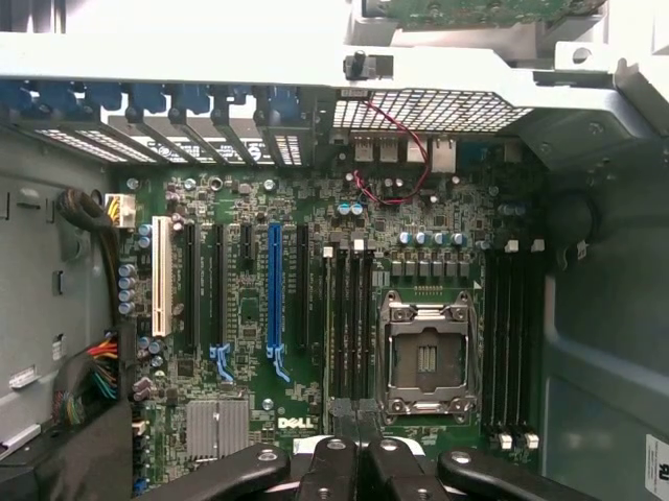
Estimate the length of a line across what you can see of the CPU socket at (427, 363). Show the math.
Real size ≈ 8.5 cm
Endpoints: (426, 414), (429, 304)
Apparent size = sqrt((429 - 426)^2 + (414 - 304)^2) = 110 px
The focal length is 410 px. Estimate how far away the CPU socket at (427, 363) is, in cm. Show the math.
Depth = focal length * real size / apparent size = 410 * 8.5 / 110 = 31.7 cm
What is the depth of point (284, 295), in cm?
31.3
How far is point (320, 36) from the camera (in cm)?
31.7
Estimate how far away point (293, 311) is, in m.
0.31
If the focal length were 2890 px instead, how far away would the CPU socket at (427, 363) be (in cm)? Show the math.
Depth = focal length * real size / apparent size = 2890 * 8.5 / 110 = 223.3 cm
